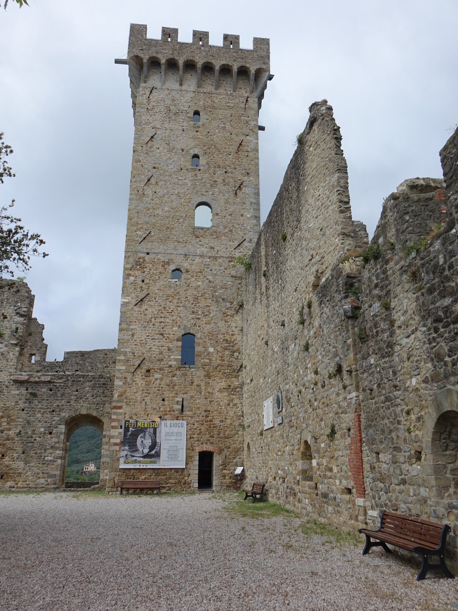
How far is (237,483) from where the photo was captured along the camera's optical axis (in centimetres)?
1568

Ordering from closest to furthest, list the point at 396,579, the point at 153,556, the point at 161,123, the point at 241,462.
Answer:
the point at 396,579, the point at 153,556, the point at 241,462, the point at 161,123

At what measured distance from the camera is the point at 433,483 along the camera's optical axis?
5047mm

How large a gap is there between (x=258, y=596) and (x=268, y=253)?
10.4m

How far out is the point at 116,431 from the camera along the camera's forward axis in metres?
15.4

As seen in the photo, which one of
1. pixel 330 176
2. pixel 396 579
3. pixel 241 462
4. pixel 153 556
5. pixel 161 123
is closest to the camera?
pixel 396 579

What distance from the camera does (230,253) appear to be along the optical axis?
18266 millimetres

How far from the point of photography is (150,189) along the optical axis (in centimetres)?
1883

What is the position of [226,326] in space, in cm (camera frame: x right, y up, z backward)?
(-11, -78, -1738)

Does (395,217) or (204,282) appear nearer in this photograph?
(395,217)

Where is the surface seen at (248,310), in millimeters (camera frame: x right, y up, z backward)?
(685, -174, -16531)

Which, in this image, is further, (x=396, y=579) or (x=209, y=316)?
(x=209, y=316)

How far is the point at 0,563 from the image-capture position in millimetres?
5797

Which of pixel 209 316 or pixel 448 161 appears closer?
pixel 448 161

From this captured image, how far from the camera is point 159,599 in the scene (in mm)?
4305

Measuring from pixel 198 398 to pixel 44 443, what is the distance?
238 inches

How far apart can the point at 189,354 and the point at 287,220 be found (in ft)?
23.1

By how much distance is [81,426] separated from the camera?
1872 centimetres

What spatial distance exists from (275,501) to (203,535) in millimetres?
4505

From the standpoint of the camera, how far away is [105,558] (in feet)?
19.5

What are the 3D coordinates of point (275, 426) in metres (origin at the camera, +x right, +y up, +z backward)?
(1.20, -3.16, -12.04)

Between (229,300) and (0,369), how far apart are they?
9385mm

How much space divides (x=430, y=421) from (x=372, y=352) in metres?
1.76
